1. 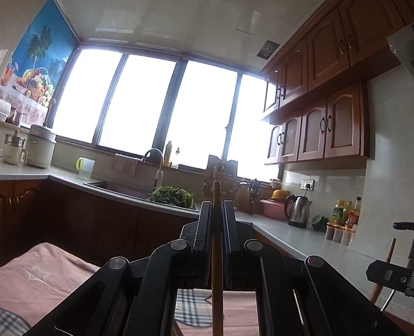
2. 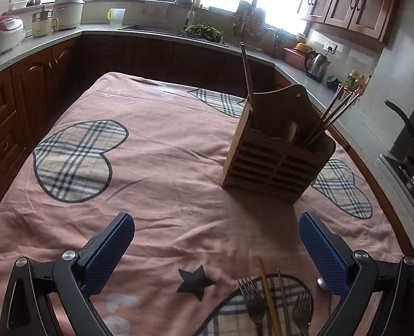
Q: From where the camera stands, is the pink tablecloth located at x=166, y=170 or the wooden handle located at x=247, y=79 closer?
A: Of the two, the pink tablecloth located at x=166, y=170 and the wooden handle located at x=247, y=79, the one nearest the camera is the wooden handle.
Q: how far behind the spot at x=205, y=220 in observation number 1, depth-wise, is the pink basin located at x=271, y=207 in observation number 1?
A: The pink basin located at x=271, y=207 in observation number 1 is more remote from the camera than the spot at x=205, y=220 in observation number 1 by 1.47 meters.
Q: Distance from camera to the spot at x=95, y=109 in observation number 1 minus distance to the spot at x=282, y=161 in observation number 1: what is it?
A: Taking the spot at x=282, y=161 in observation number 1 as the reference, the spot at x=95, y=109 in observation number 1 is farther away by 0.29 meters.
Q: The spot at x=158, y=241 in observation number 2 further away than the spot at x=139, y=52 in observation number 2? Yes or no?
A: no
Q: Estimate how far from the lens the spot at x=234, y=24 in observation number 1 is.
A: The spot at x=234, y=24 in observation number 1 appears at a camera distance of 1.36 meters.
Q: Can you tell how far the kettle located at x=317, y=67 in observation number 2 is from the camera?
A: The camera depth at the kettle located at x=317, y=67 in observation number 2 is 1.23 meters.
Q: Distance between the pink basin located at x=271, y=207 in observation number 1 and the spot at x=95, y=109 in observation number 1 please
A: distance from the pink basin located at x=271, y=207 in observation number 1 to the spot at x=95, y=109 in observation number 1 is roughly 1.99 meters
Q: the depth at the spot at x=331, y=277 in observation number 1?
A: The distance between the camera and the spot at x=331, y=277 in observation number 1 comes out to 0.05 meters.
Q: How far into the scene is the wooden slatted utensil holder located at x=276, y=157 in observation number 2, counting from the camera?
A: The camera depth at the wooden slatted utensil holder located at x=276, y=157 in observation number 2 is 0.28 meters.
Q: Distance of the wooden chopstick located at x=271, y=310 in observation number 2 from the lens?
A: The range from the camera to the wooden chopstick located at x=271, y=310 in observation number 2 is 0.19 meters.
